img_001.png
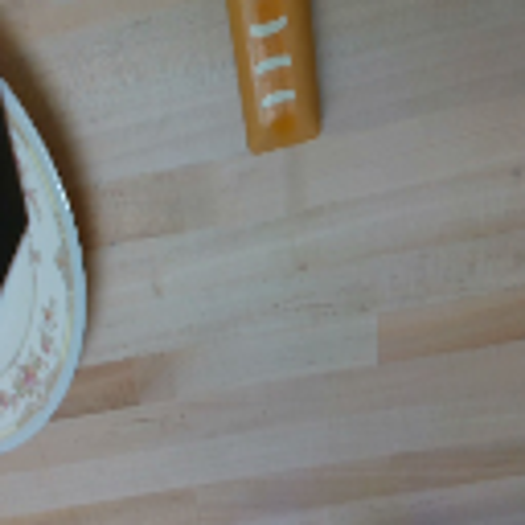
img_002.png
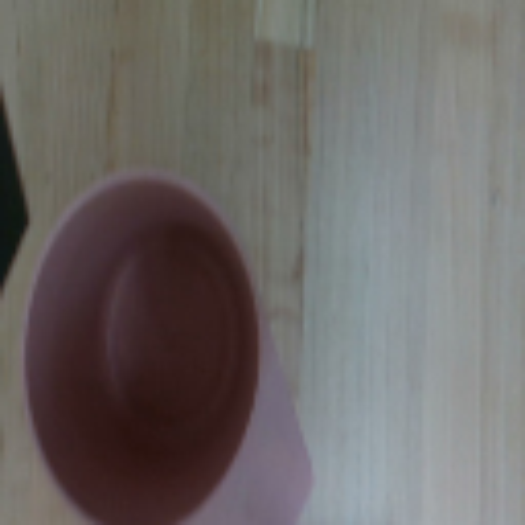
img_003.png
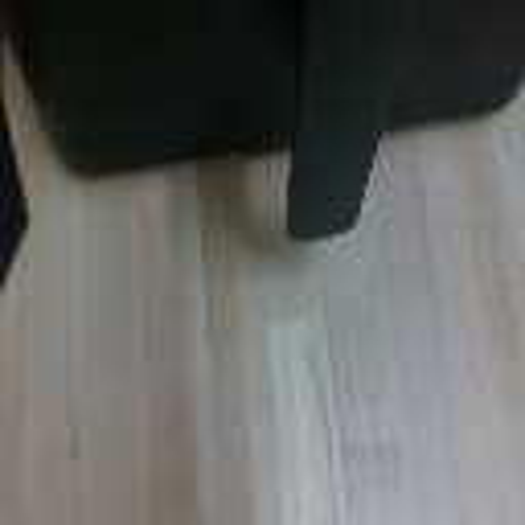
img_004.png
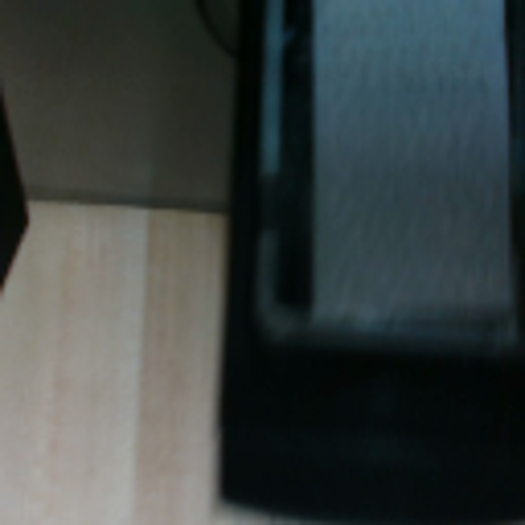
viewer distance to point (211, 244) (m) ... 0.209
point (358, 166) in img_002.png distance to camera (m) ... 0.260
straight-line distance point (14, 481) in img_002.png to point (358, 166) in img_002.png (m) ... 0.213
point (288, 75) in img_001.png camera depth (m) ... 0.243
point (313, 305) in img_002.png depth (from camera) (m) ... 0.259
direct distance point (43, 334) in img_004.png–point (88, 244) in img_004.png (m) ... 0.033
